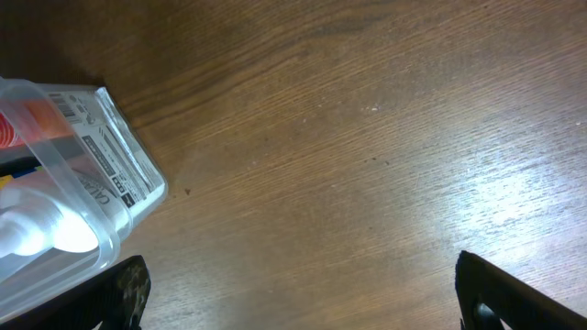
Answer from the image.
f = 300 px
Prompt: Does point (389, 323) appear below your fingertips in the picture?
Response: Yes.

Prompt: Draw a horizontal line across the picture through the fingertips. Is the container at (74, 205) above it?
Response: Yes.

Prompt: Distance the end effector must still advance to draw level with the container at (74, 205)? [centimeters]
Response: 7.0 cm from the fingertips.

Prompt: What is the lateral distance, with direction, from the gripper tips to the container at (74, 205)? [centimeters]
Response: Something like 12.3 cm to the left.

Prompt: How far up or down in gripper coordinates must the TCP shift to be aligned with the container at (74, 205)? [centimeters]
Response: Move the gripper 2.0 cm down.

